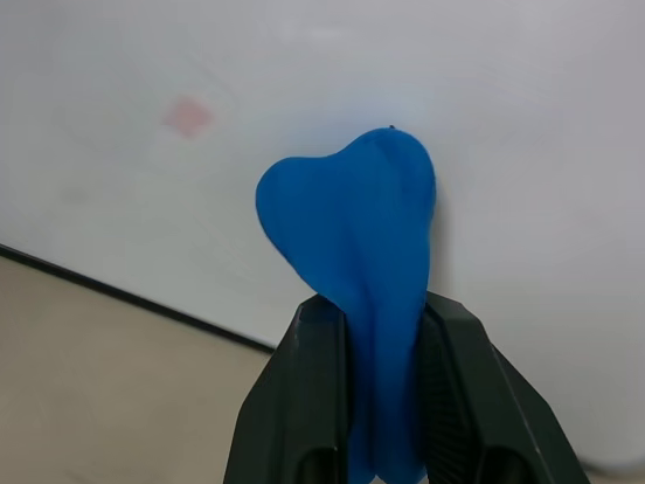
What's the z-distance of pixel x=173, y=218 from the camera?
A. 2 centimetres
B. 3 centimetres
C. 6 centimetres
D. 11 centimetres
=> D. 11 centimetres
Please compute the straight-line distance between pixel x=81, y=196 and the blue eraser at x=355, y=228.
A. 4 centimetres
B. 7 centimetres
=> B. 7 centimetres
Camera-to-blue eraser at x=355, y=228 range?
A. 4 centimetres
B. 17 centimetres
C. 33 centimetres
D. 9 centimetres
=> D. 9 centimetres
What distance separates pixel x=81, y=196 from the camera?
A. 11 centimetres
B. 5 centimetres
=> A. 11 centimetres
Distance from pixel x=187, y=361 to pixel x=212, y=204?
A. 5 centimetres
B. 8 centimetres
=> A. 5 centimetres
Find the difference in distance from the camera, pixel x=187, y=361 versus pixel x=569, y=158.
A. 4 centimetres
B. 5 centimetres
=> A. 4 centimetres
